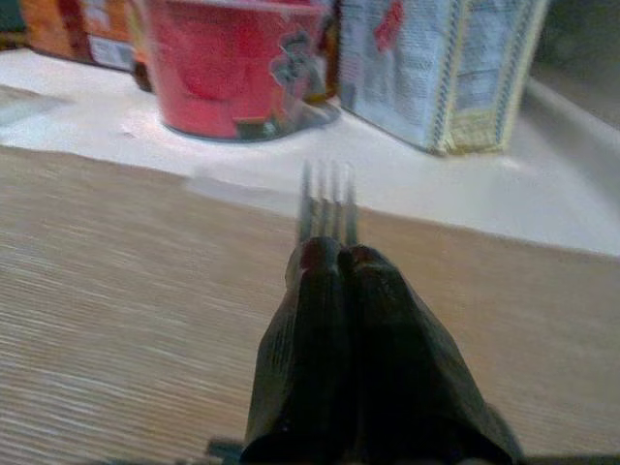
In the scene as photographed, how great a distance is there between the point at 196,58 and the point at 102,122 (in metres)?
0.091

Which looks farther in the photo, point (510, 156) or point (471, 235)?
point (510, 156)

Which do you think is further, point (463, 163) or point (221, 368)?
point (463, 163)

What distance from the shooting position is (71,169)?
201 millimetres

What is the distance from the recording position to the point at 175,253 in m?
0.149

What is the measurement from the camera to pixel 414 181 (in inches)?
9.37

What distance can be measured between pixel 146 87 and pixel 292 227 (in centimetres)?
25.7

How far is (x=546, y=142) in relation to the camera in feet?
1.037

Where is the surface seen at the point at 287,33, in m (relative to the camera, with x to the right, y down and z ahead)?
(-0.013, -0.116, 0.232)

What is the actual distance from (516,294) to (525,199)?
0.104 metres

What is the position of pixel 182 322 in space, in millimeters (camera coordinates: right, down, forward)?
(-39, 29, 120)

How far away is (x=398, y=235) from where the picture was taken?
0.579 ft

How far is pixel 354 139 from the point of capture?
0.296 metres

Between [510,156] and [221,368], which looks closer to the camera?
[221,368]

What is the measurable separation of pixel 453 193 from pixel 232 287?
0.498 ft

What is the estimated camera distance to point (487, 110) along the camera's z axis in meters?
0.278

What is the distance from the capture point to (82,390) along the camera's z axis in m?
0.097
